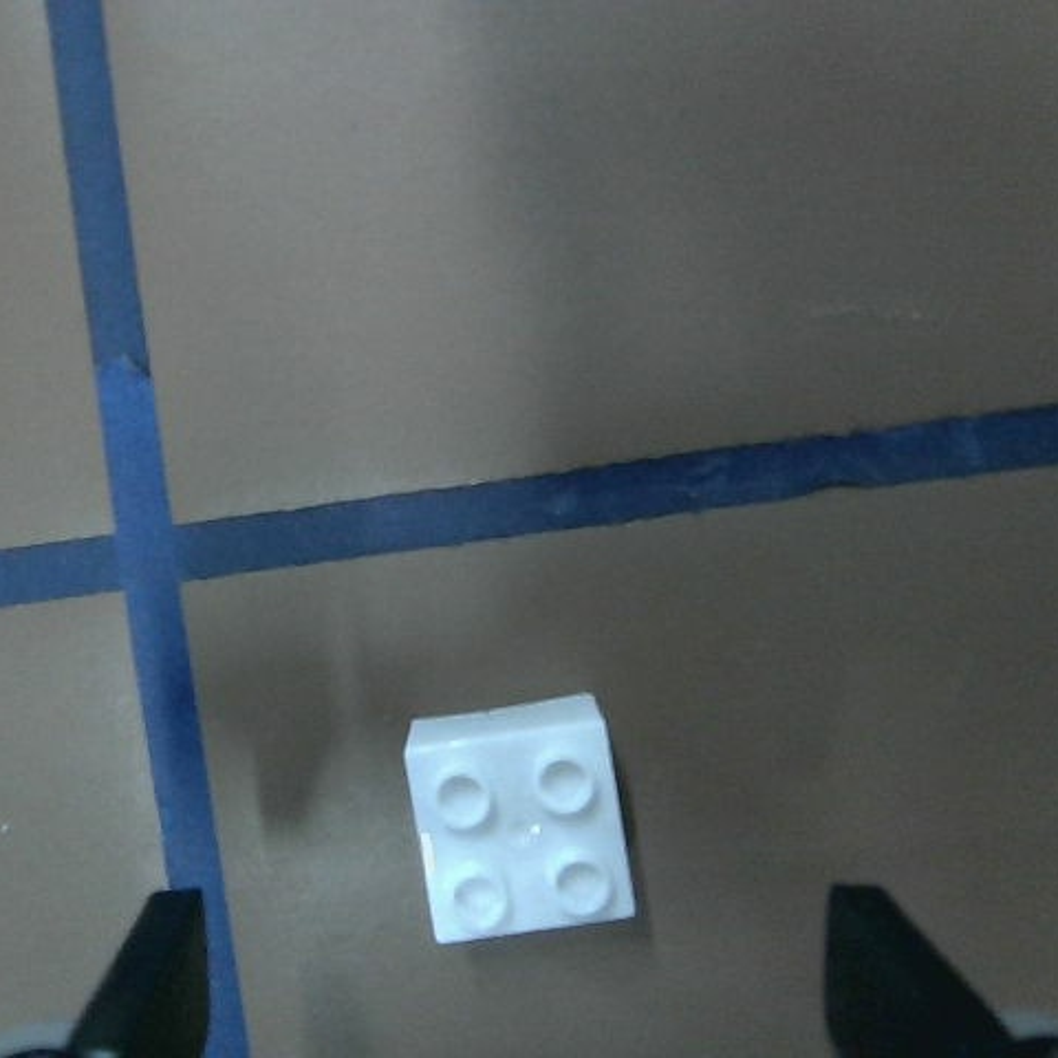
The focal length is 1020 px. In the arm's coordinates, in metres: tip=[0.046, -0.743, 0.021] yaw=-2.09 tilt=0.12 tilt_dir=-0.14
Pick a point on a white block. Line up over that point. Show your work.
White block: pixel (516, 814)
Where the gripper would land: (520, 886)
Gap right in the image ≈ -0.001 m
Gap up in the image ≈ 0.011 m
Image right, in the arm's axes = (cos(yaw), sin(yaw)) = (cos(-2.09), sin(-2.09)) = (-0.496, -0.868)
Image up, in the arm's axes = (-sin(yaw), cos(yaw)) = (0.868, -0.496)
Move = gap right * image right + gap up * image up = -0.001 * (-0.496, -0.868) + 0.011 * (0.868, -0.496) = (0.010, -0.005) m
New position = tip + move = (0.046, -0.743) + (0.010, -0.005) = (0.056, -0.748) m
Length of the move = sqrt(0.010^2 + (-0.005)^2) = 0.011 m
Lined up before the move (within 0.02 m)? 0.011 < 0.02, so yes
